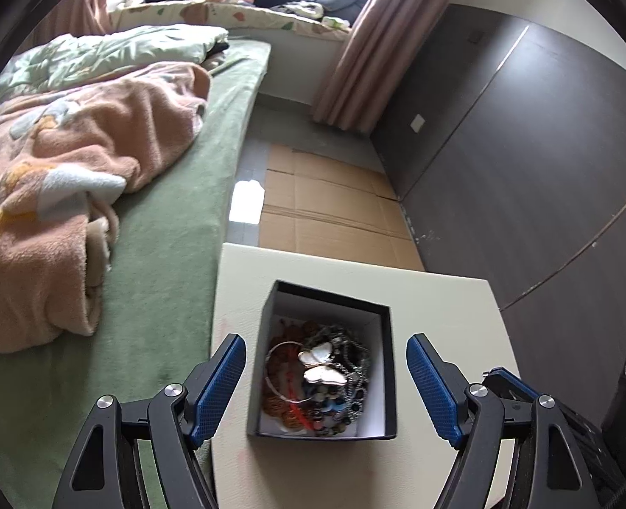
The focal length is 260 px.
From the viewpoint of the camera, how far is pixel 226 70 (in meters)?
0.608

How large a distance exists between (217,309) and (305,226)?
75.4 centimetres

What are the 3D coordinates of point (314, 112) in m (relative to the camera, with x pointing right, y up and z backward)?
(0.004, 0.847, -1.400)

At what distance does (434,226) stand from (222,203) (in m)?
0.934

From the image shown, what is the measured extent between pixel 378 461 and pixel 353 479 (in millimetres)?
30

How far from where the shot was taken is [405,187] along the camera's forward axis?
123.9 cm

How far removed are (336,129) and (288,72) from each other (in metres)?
0.493

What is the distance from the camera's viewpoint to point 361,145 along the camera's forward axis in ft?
5.064

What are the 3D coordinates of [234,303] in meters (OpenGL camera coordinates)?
(-0.073, -0.045, -0.232)

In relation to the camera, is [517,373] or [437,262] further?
[437,262]

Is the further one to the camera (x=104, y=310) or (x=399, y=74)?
(x=399, y=74)

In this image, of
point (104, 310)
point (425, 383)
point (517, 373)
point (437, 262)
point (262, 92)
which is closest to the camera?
point (425, 383)

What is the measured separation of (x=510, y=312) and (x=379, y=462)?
0.692 meters

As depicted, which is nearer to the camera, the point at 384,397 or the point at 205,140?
the point at 384,397

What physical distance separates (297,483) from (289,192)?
1000 millimetres

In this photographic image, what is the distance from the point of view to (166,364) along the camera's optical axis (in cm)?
17.8

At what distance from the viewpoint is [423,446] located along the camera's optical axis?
198mm

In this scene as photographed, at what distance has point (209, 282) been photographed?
241mm

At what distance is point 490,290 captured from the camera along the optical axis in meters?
0.384

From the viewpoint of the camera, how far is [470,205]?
2.725ft

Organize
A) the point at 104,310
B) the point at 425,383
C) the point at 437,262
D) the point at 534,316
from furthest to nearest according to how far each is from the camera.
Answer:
the point at 437,262 → the point at 534,316 → the point at 104,310 → the point at 425,383

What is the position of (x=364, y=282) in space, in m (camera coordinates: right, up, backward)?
(0.061, -0.033, -0.303)

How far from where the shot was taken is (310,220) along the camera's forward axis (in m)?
0.986
